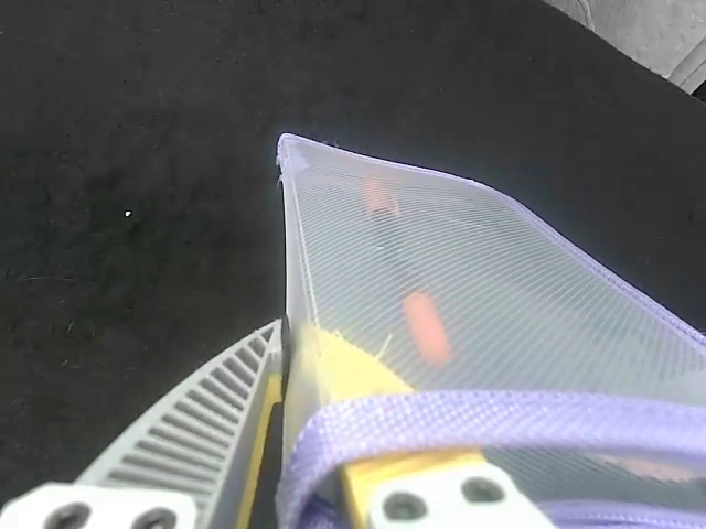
Query: Given 5 inches, is point 553,106 nearer the camera than that?
Result: No
Query: Given 6.9 inches, is point 55,282 nearer the camera than that?
Result: No
Query: Given 15 inches, is point 84,77 nearer the camera than that?
Result: Yes
Query: Given 6 inches, is point 345,31 nearer the camera than that?
Result: No
Query: Given 4 inches, is point 166,279 nearer the camera than that?
Result: No
Query: Given 7 inches, is point 432,103 nearer the camera than that?
Result: No
